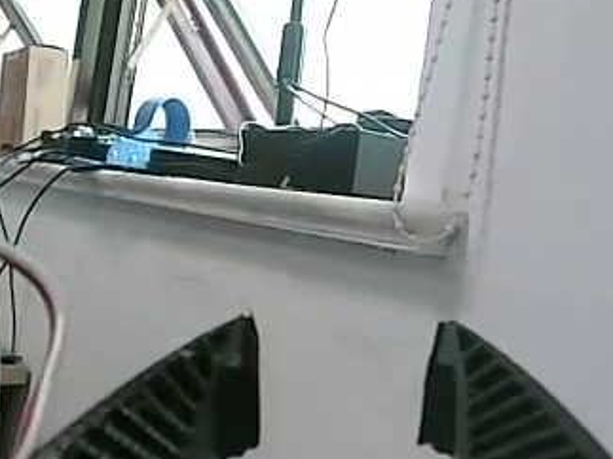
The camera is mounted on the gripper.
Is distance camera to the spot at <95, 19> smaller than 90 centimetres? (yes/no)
No
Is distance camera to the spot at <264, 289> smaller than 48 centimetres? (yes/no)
No
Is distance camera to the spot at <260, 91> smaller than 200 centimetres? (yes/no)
Yes
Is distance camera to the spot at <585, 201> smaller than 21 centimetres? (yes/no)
No
